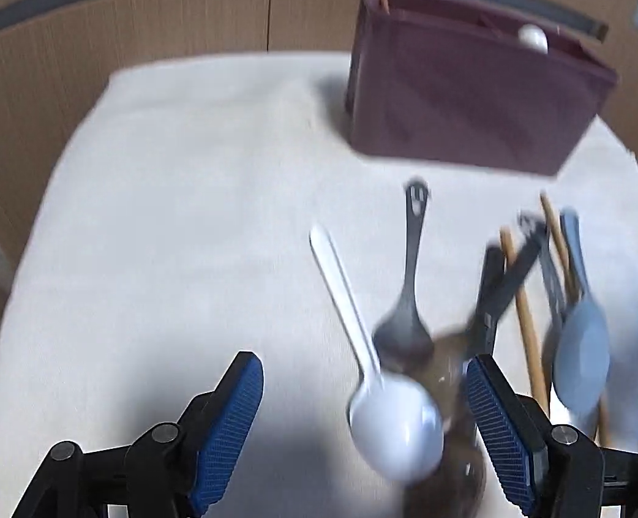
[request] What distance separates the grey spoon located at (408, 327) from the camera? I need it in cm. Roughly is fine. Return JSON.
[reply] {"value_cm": 17}
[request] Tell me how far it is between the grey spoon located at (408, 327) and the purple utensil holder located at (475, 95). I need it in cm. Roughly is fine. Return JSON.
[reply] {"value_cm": 15}
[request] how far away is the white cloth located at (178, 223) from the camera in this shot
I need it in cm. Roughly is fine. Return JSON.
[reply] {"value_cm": 20}
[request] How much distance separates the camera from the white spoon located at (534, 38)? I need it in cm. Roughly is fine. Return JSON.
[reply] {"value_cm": 17}
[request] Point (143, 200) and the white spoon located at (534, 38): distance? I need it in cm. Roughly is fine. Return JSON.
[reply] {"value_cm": 25}
